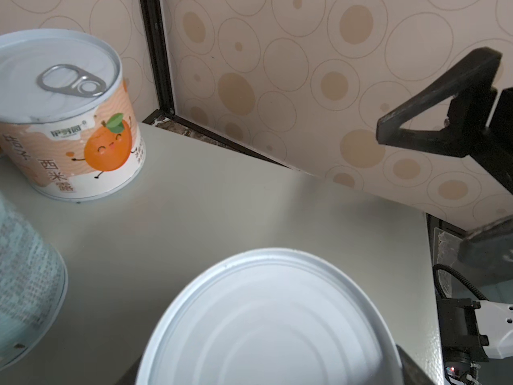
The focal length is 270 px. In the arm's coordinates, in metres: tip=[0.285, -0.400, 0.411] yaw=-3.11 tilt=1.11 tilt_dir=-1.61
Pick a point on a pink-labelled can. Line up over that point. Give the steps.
Pink-labelled can: at (39, 82)
Spot straight below the gripper: (270, 361)
Offset right in the picture ~ -0.120 m
Offset up in the picture ~ 0.115 m
Picture right, in the arm's axes = (cos(yaw), sin(yaw)) = (cos(-3.11), sin(-3.11)) = (-1.000, -0.032)
Picture up, in the arm's axes = (-sin(yaw), cos(yaw)) = (0.032, -1.000)
Move = offset right * picture right + offset up * picture up = -0.120 * (-1.000, -0.032) + 0.115 * (0.032, -1.000) = (0.124, -0.111) m
Goal = tip + move = (0.285, -0.400) + (0.124, -0.111) = (0.409, -0.511) m
Length of the move = sqrt(0.124**2 + (-0.111)**2) = 0.166 m
Already lined up (within 0.02 m)? 0.166 >= 0.02, so no
